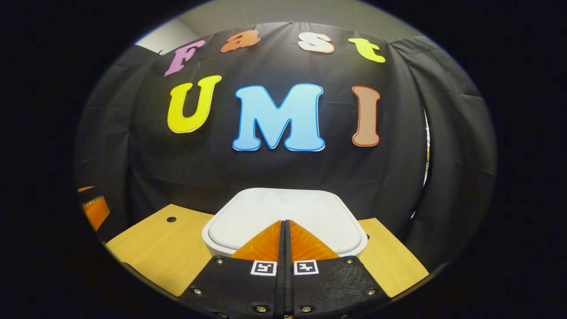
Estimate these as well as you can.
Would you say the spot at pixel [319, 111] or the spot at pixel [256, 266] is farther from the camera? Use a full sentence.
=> Seen from the camera, of the spot at pixel [319, 111] and the spot at pixel [256, 266] the further one is the spot at pixel [319, 111].
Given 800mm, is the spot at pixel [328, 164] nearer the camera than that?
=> yes
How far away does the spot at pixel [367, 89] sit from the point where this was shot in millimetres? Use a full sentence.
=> From the lens, the spot at pixel [367, 89] is about 436mm away.
